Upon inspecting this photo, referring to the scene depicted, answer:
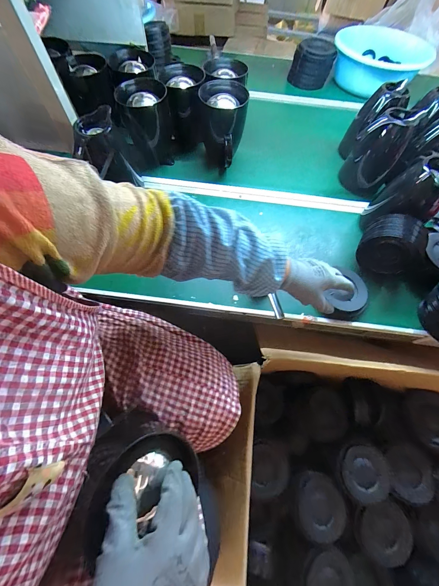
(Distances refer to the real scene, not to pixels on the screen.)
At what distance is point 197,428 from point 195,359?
0.320 ft

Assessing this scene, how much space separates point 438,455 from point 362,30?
1.637m

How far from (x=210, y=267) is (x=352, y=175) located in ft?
2.096

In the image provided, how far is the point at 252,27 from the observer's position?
1.259m

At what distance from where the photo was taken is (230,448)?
20.24 inches

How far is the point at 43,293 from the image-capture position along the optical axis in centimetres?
19.8

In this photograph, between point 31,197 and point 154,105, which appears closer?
point 31,197

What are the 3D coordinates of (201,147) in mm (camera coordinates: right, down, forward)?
(-58, -466, 711)

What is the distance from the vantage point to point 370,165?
25.96 inches

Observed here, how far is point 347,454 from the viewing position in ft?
2.091

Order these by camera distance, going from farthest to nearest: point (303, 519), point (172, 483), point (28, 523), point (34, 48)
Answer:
point (303, 519), point (34, 48), point (172, 483), point (28, 523)

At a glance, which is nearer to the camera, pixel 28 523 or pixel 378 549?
pixel 28 523

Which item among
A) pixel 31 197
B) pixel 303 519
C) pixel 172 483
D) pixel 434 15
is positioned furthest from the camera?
pixel 434 15

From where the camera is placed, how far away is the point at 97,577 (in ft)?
0.789

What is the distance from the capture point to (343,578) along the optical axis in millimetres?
591

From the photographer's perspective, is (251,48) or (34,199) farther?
(251,48)

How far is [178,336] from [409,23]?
2.216 metres

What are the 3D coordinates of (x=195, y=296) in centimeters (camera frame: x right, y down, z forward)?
(-5.6, -0.1, 55.4)

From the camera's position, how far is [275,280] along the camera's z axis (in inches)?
14.55

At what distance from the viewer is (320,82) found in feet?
3.104

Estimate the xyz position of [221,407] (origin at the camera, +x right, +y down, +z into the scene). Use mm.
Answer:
(3, 170, 399)

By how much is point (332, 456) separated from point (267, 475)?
16.7 centimetres

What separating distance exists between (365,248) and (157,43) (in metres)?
1.035
